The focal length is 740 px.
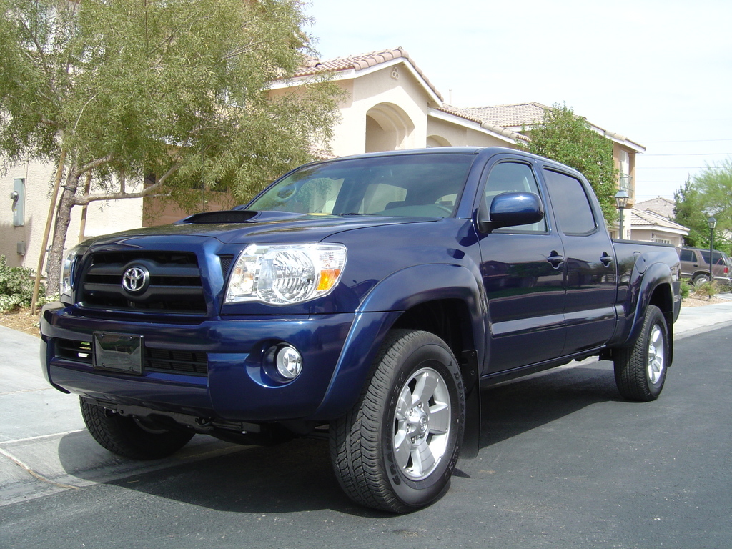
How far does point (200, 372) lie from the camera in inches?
128

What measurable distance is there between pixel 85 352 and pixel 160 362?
0.56 m

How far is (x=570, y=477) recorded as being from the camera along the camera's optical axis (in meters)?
4.33

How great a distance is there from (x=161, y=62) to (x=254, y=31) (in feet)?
5.25

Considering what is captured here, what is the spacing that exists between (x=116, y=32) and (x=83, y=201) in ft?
8.71

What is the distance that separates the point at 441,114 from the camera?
21.7 m

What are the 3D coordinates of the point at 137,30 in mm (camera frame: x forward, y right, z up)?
(9250, -2840, 3036)

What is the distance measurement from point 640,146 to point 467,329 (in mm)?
35485

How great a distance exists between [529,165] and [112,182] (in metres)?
9.03

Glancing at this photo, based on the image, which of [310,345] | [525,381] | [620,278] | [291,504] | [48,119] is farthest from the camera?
[48,119]

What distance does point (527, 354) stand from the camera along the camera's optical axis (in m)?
4.63

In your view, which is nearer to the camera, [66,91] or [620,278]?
[620,278]

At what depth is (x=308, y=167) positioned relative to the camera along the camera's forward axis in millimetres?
5418

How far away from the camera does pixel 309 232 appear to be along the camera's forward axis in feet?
11.3

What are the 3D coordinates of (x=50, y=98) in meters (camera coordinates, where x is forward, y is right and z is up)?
(9.95, -4.22, 2.36)

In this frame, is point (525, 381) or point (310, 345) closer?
point (310, 345)

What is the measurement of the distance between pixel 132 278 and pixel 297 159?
745cm

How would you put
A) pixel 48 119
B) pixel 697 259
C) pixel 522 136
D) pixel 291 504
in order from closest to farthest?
pixel 291 504 < pixel 48 119 < pixel 522 136 < pixel 697 259

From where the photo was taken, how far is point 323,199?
16.0ft

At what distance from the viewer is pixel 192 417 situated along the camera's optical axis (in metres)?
3.50

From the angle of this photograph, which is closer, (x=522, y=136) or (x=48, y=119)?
(x=48, y=119)

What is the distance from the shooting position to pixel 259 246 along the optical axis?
331 centimetres

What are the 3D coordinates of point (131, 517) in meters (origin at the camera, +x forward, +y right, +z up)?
(3.67, -1.15, -1.20)
